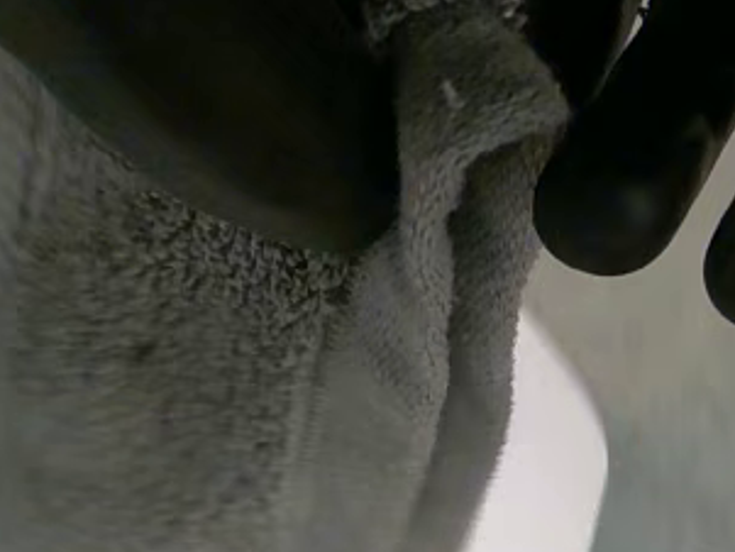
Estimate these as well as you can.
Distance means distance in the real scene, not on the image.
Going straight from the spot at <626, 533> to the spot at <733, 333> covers seventeen centimetres.
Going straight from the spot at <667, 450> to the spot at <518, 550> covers twenty-two centimetres.
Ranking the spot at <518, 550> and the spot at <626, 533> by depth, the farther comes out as the spot at <626, 533>.
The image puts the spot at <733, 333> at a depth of fifty-nine centimetres.
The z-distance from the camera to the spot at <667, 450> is sixty-three centimetres.
